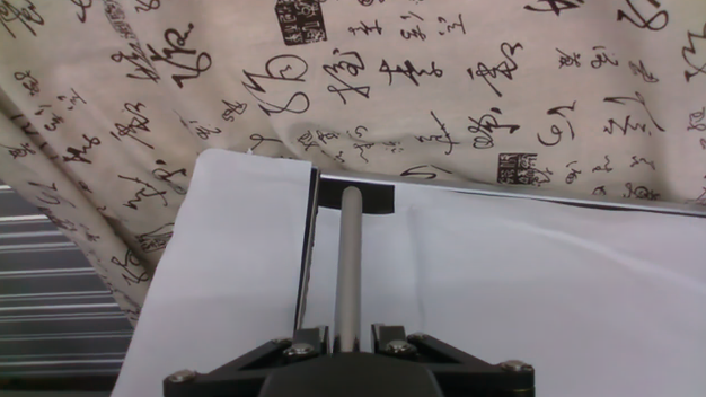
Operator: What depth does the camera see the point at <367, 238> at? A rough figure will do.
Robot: 0.34 meters
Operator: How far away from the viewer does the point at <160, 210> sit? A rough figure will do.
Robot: 0.43 meters
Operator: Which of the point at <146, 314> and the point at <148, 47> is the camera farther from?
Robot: the point at <148, 47>
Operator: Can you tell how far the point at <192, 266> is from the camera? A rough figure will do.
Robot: 0.30 meters
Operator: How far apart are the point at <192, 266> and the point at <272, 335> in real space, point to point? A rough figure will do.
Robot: 0.07 meters
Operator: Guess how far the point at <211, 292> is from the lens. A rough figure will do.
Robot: 0.29 meters
